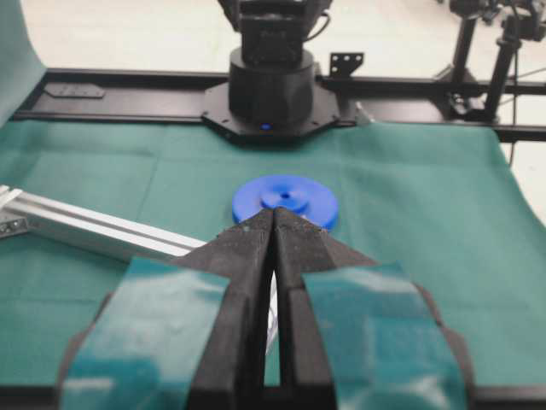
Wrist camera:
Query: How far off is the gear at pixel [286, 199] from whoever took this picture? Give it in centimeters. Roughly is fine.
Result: The gear at pixel [286, 199] sits 53 centimeters from the camera.
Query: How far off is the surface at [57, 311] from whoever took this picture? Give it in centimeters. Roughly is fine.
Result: The surface at [57, 311] sits 43 centimeters from the camera.
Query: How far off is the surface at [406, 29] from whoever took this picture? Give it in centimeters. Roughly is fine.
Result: The surface at [406, 29] sits 304 centimeters from the camera.
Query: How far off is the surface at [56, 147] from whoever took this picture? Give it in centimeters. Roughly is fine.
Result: The surface at [56, 147] sits 64 centimeters from the camera.
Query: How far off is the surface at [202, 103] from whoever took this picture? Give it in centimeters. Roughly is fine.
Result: The surface at [202, 103] sits 74 centimeters from the camera.
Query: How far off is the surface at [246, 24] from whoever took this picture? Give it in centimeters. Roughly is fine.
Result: The surface at [246, 24] sits 61 centimeters from the camera.
